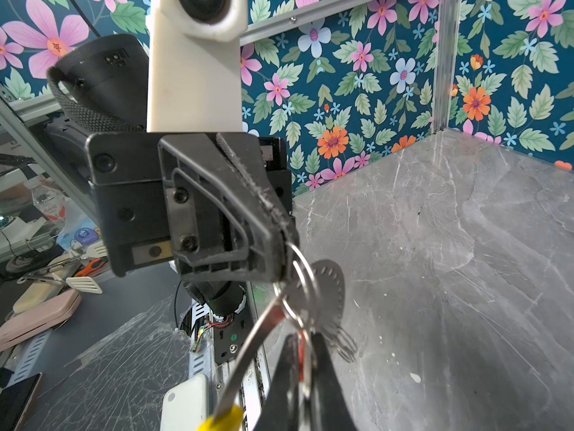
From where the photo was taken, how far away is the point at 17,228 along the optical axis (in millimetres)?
972

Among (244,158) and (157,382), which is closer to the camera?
(244,158)

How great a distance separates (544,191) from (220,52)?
651 mm

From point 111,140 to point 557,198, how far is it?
2.250 ft

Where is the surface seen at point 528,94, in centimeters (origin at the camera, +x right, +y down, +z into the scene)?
(56.5, -26.5, 51.7)

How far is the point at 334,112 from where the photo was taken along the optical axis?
691 mm

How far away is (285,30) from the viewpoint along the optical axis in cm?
53.3

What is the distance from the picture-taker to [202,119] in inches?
5.27

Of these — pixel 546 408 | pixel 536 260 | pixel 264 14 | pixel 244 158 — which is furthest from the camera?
pixel 264 14

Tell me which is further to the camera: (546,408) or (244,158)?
(546,408)

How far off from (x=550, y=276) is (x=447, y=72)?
0.60 m

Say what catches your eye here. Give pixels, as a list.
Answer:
- keys [329,295]

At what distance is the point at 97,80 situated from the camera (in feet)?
0.52

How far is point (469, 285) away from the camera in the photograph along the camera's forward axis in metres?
0.38

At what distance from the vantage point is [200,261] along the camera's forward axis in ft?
0.35

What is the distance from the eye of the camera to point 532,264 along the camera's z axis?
0.37 m

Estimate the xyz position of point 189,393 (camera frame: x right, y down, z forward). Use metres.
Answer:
(-0.138, 0.240, 0.366)

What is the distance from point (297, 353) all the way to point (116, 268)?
3.90 inches
